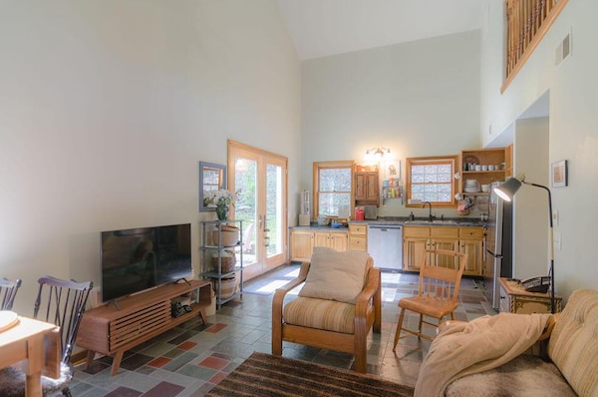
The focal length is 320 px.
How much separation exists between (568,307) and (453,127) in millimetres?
5083

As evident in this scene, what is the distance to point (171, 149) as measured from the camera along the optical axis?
3.81 meters

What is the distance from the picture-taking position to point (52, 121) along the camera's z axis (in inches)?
104

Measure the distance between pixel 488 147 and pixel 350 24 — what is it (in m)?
3.55

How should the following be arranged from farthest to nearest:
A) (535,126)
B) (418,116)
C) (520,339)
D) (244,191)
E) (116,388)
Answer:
(418,116) → (244,191) → (535,126) → (116,388) → (520,339)

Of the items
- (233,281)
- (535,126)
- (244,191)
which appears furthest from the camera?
(244,191)

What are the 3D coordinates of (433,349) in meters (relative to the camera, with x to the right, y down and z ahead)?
(0.81, 0.91, 1.93)

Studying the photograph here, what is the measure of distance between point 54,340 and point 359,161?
6.12m

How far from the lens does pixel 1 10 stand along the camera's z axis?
2.34m

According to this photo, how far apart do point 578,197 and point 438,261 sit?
149 inches

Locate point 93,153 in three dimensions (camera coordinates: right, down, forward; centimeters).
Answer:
(-185, -41, 295)

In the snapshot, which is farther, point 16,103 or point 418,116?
point 418,116

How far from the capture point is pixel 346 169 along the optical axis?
7.14 meters

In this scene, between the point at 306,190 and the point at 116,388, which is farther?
the point at 306,190

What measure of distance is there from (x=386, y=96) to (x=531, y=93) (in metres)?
3.88

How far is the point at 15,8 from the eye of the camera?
2.42 metres

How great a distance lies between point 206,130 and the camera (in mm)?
4369

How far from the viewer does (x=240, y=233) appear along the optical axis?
453 cm

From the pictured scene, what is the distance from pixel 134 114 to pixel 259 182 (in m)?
2.58

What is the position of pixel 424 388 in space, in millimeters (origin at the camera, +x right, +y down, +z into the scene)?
(698, 1060, 1783)

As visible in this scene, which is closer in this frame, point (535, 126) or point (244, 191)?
point (535, 126)

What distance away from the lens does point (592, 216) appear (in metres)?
2.01

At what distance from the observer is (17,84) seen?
7.96 feet
